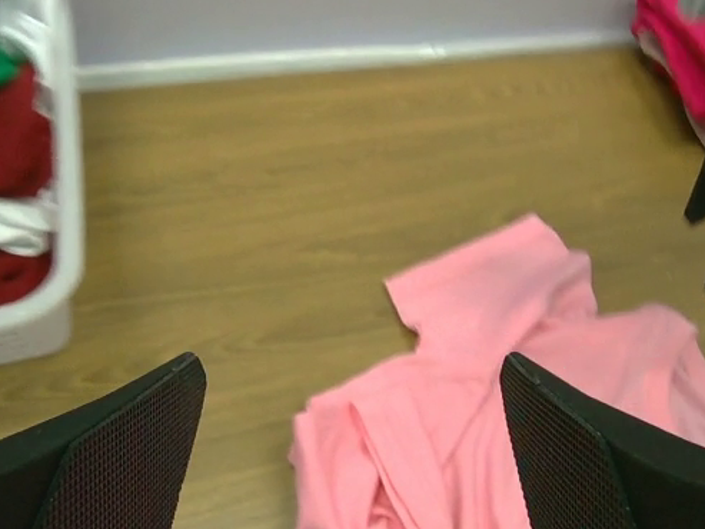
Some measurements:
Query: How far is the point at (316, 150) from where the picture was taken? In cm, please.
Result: ~54.2 cm
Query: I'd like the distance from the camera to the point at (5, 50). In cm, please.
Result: ~43.3 cm
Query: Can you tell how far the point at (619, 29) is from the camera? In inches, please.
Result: ~27.8 in
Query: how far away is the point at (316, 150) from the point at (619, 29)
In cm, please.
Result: ~44.8 cm
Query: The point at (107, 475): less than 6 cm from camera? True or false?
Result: false
